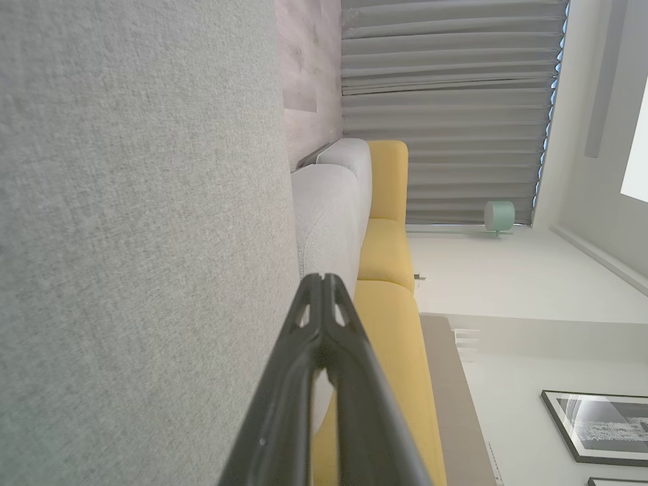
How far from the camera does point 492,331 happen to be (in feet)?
6.217

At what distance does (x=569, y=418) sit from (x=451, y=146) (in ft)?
9.271

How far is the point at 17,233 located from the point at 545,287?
252.6 centimetres

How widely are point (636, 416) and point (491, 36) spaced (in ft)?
10.711

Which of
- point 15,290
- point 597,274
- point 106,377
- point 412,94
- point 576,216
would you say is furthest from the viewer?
point 412,94

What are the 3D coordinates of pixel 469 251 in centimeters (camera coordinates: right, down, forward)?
(117.2, 7.4, 266.1)

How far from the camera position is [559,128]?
9.476 ft

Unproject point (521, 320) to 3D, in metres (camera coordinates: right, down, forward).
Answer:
(1.104, 0.438, 1.815)

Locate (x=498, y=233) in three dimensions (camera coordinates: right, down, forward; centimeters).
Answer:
(159.0, -7.7, 300.9)

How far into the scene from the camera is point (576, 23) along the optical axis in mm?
2670

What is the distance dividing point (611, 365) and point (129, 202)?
2453 millimetres

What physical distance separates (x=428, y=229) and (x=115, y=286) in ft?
10.452

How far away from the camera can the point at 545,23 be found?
10.164 feet

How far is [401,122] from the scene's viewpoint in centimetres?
351.3

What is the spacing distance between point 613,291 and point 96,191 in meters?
2.686

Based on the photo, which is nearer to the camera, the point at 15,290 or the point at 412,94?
the point at 15,290

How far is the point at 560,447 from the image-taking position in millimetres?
1338

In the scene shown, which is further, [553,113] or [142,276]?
[553,113]

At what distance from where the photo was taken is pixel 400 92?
339.7 cm

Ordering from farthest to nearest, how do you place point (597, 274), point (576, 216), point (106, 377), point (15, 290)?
1. point (576, 216)
2. point (597, 274)
3. point (106, 377)
4. point (15, 290)

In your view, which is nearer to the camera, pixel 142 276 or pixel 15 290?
pixel 15 290

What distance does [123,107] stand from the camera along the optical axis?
0.523 feet

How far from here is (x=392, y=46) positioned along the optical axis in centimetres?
325.0
